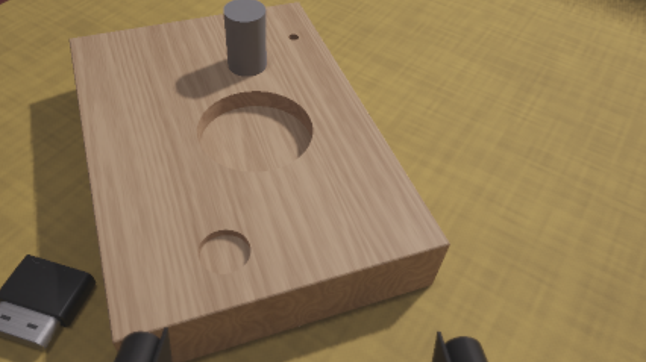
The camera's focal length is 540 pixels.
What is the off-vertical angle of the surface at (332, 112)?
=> 90°
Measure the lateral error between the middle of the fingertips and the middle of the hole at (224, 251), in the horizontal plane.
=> 2.7 inches
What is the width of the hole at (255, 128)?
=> 2.1 inches
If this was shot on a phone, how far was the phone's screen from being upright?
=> 49°
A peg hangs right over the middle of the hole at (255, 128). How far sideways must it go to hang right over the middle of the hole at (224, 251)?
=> 2.7 inches
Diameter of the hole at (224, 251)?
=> 0.8 inches
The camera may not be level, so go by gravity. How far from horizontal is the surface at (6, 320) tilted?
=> 0°
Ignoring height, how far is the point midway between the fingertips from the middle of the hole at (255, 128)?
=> 5.2 inches
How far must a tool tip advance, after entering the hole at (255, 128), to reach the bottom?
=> 0.4 inches
